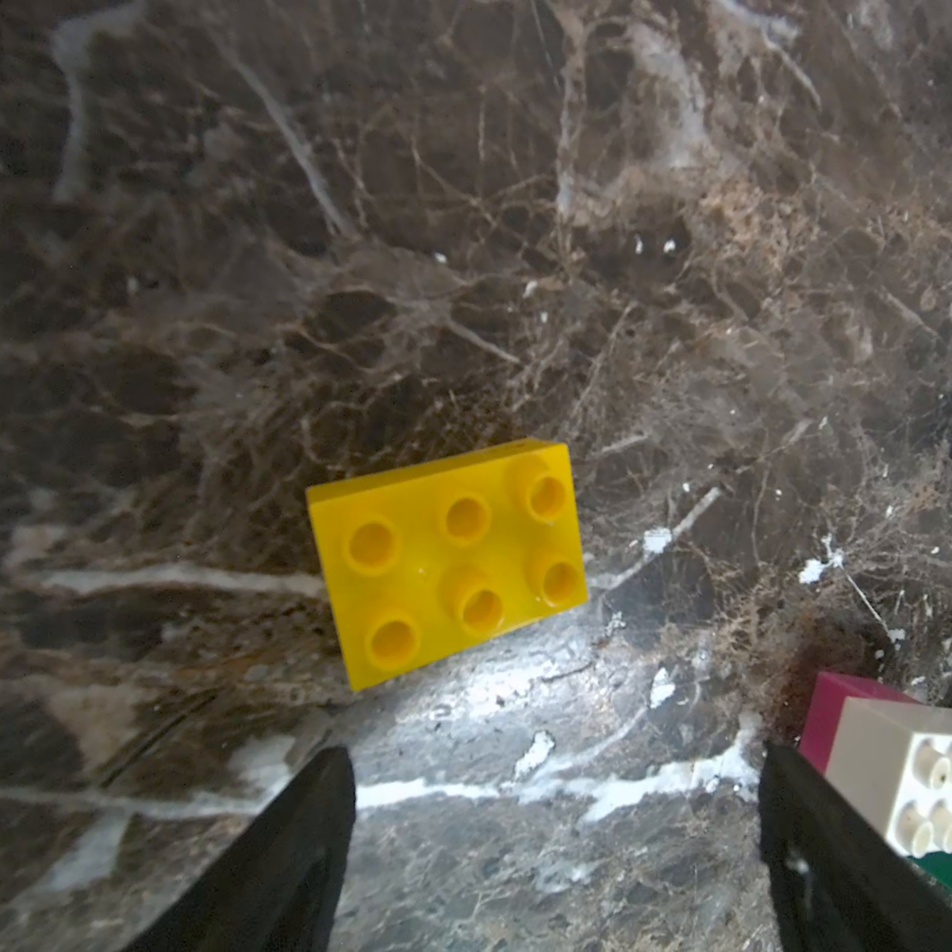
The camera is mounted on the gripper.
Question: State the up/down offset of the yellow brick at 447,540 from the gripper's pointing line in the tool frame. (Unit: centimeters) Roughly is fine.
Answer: 4 centimetres up.

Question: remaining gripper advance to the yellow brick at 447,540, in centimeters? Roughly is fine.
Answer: 2 centimetres.

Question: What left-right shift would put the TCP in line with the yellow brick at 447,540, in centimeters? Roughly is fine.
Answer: 2 centimetres to the left.

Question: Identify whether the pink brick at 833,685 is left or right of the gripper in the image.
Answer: Right.

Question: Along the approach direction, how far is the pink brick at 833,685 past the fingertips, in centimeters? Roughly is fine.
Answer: 6 centimetres.

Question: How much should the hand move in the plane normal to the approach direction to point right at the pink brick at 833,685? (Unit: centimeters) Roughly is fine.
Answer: 9 centimetres to the right, then 4 centimetres down.

